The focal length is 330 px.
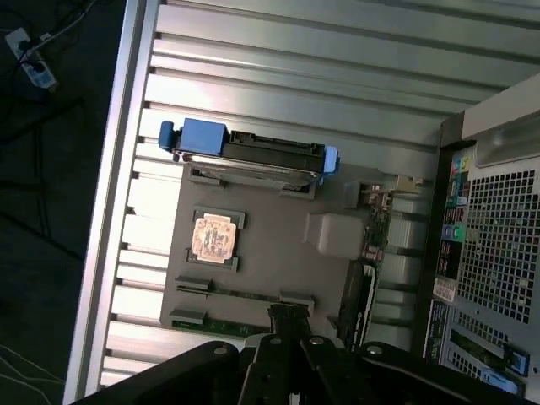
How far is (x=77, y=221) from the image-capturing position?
1162 mm

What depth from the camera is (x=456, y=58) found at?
37.2 cm

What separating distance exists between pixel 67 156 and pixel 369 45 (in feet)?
3.772

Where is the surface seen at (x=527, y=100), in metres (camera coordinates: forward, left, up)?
(0.238, -0.187, 0.077)

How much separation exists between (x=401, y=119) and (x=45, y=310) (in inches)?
52.03

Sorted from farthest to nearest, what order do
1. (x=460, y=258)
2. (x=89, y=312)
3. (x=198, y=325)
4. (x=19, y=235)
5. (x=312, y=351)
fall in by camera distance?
(x=19, y=235)
(x=89, y=312)
(x=198, y=325)
(x=460, y=258)
(x=312, y=351)

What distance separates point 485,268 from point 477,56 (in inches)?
9.73

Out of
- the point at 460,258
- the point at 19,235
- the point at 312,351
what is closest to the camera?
the point at 312,351

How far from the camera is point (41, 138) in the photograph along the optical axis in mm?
1174

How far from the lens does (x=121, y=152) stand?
14.57 inches

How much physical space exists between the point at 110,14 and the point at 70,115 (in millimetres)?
397

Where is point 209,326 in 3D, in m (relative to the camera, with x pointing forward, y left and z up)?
(0.344, 0.062, -0.124)

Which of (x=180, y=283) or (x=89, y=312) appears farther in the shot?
(x=89, y=312)

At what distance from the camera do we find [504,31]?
37.1 centimetres

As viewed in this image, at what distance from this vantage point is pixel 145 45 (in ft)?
1.213

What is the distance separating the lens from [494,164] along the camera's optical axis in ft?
0.933

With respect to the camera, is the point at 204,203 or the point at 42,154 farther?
the point at 42,154

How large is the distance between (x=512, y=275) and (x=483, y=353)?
73 mm

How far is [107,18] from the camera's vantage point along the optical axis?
119.7 cm

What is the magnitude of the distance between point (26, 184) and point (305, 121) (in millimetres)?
1203

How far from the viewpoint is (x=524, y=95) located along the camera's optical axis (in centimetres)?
24.2

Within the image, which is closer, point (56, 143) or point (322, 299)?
point (322, 299)

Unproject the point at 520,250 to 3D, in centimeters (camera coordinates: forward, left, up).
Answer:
(24.4, -18.7, -3.2)
